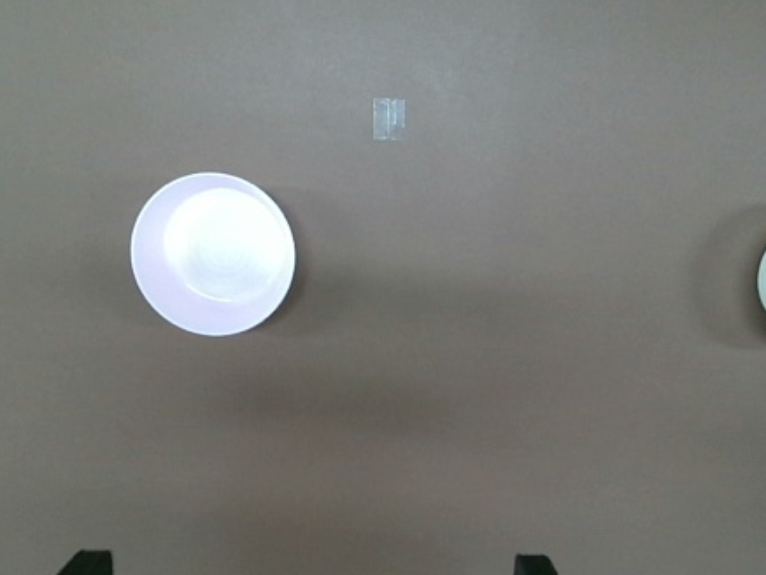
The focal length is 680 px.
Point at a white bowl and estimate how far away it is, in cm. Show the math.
Pixel: (211, 237)
Edge pixels: (132, 255), (293, 255)
Size in pixels = 293 - 132 = 161 px
Actual size ≈ 12.4 cm
Distance = focal length · actual size / size in pixels = 680 · 12.4 / 161 = 52.4 cm
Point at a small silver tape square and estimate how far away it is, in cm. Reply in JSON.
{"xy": [386, 109], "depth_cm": 51.1}
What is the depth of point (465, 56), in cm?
50.2
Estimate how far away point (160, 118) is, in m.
0.51
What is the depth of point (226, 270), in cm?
54.0
